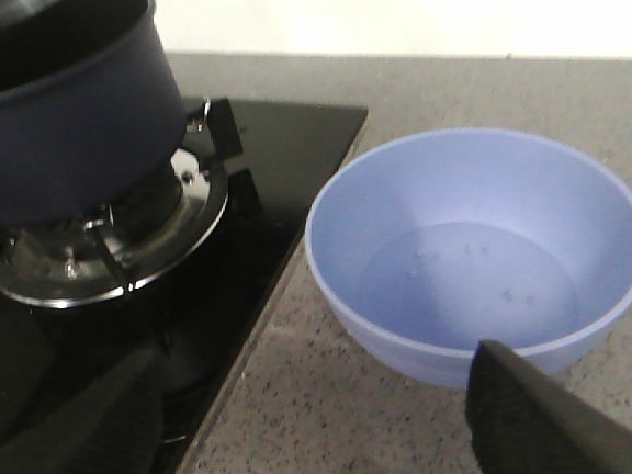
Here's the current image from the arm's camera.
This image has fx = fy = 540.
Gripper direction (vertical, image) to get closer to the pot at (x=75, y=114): up.
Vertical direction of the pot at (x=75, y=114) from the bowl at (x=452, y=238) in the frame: up
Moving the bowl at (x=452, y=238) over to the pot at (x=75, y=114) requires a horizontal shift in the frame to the left.
